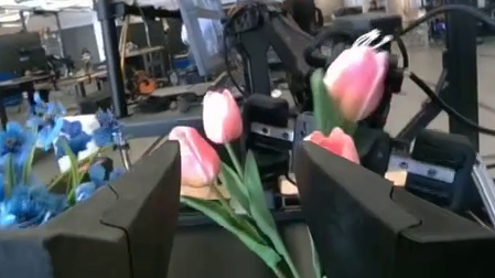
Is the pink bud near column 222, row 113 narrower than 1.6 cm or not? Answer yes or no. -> No.
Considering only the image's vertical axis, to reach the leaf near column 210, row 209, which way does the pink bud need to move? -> Down.
